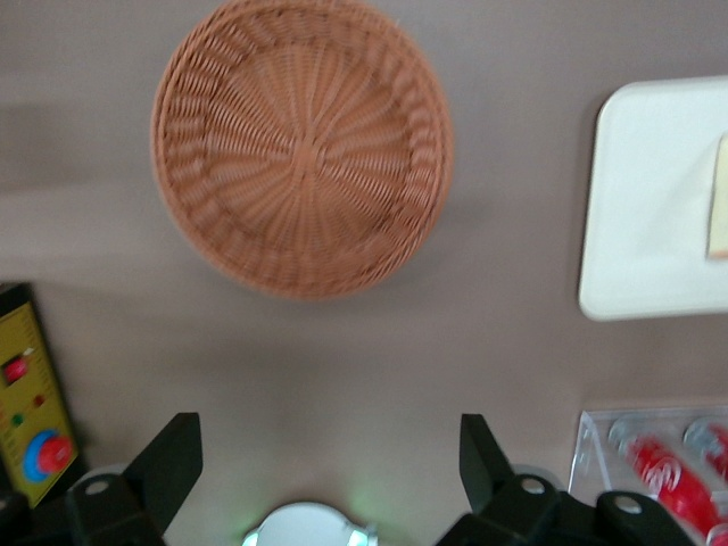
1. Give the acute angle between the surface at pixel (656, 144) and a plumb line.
about 90°
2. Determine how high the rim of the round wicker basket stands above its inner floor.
about 4.6 cm
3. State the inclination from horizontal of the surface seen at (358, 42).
about 61°
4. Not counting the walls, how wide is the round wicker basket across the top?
about 27.5 cm
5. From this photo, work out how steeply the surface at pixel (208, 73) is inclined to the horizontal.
about 57°
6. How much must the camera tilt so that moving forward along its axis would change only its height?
about 20°
